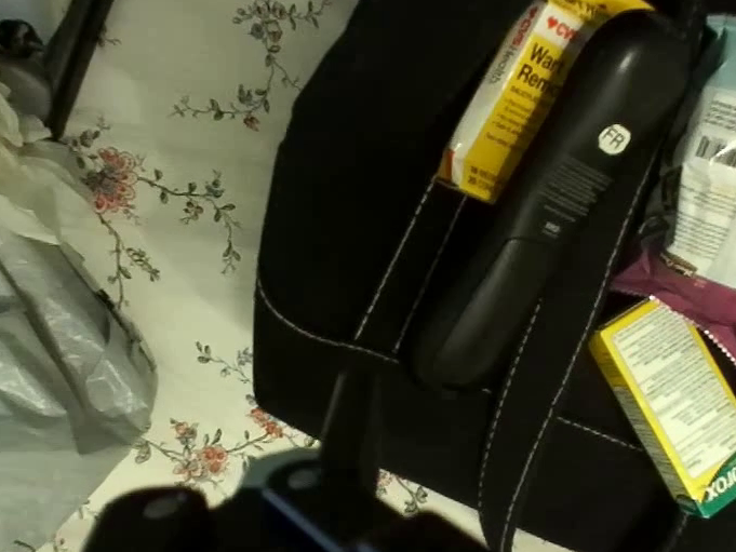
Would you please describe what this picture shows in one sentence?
A gripper is over a black fabric item with pale stitching, which lies on a floral cloth with a long black device, some boxes and packets on it, and a grey plastic bag is off to the left.
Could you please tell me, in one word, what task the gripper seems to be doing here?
Picking
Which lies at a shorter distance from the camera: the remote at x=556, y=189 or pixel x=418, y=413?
the remote at x=556, y=189
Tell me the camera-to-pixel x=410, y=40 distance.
~31.8 cm
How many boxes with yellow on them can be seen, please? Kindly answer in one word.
Two
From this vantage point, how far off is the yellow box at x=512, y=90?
~33.9 cm
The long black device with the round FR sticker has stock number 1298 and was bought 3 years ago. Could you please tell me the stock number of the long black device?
Its stock number is 1298.
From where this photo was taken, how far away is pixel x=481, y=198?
~35.4 cm
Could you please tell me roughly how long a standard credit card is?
A standard credit card is about 8.6 centimetres long.
